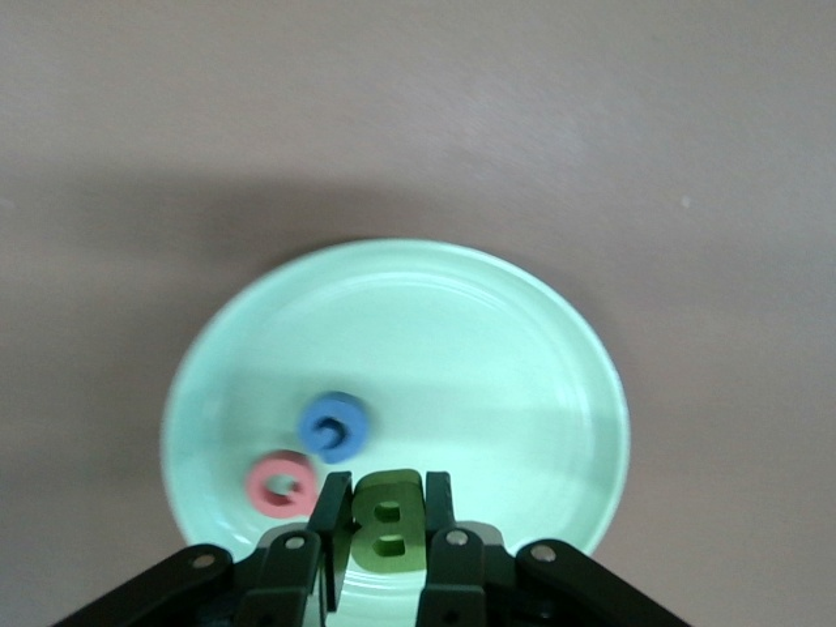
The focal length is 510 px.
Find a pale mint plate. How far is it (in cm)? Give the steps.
Position in the image: (486, 384)
Endpoints: (169, 402), (622, 392)
Size in pixels = sqrt((622 - 169)**2 + (402 - 392)**2) = 453 px
True size ~ 18.6 cm
Distance from the camera = focal length * true size / size in pixels = 510 * 18.6 / 453 = 20.9 cm
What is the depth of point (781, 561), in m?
0.269
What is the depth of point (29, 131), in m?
0.195
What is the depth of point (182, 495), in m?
0.216
